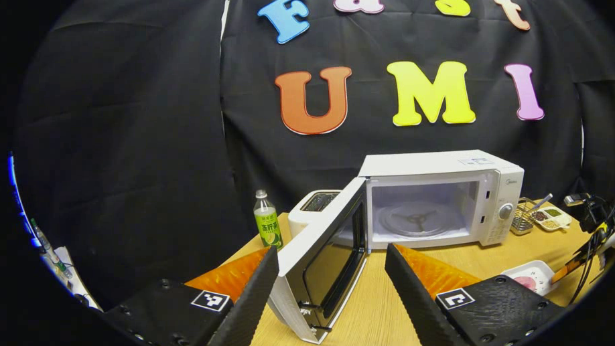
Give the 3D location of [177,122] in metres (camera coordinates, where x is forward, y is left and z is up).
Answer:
(0.664, 0.488, 0.197)

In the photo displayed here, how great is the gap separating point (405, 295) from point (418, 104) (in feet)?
2.553

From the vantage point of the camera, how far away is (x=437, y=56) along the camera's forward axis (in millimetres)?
604

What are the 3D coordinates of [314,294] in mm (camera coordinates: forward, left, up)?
(233, -3, -175)

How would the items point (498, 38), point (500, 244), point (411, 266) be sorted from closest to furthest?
point (411, 266) < point (500, 244) < point (498, 38)

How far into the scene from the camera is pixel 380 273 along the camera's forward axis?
0.410m

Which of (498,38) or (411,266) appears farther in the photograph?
(498,38)

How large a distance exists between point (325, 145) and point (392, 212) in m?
0.365

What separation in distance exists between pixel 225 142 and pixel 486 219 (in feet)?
3.027

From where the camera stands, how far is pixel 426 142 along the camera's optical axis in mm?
702

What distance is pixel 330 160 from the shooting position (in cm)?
78.8

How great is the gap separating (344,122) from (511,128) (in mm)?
710

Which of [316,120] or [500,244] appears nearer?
[500,244]

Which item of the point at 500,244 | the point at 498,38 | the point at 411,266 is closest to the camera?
the point at 411,266

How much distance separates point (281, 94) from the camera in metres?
0.779

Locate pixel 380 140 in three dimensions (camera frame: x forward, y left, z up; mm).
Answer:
(743, -265, 136)

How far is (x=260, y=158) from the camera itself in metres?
0.843

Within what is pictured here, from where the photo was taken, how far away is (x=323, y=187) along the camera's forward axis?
0.809 meters

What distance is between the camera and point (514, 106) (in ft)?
1.696

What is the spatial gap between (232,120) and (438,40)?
3.030 feet

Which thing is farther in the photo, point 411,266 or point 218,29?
point 218,29

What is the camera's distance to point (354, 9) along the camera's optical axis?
0.626 m

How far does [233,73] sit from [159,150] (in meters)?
0.455
